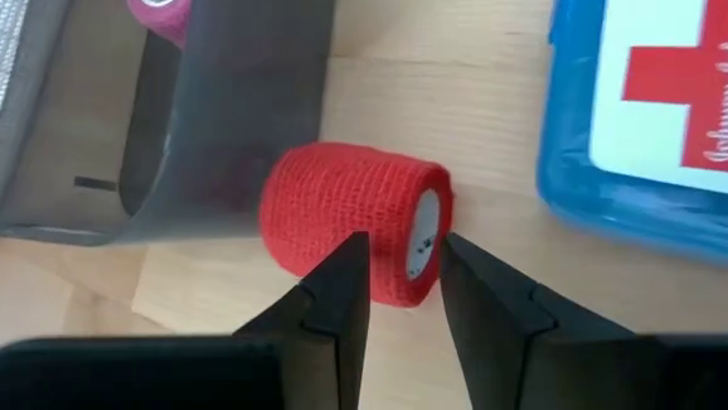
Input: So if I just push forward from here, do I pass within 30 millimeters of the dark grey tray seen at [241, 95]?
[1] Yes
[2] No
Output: [2] No
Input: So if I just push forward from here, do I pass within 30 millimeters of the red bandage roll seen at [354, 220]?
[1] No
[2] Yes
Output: [2] Yes
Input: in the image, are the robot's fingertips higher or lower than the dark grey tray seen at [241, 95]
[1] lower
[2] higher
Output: [1] lower
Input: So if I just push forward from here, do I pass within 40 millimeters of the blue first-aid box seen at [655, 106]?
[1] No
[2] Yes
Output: [1] No
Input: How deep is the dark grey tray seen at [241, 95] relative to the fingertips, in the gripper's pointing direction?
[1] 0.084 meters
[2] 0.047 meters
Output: [2] 0.047 meters
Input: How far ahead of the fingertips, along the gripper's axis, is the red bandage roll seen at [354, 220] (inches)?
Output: 0.4 inches
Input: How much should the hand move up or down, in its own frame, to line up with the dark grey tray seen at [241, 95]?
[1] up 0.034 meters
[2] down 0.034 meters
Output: [1] up 0.034 meters
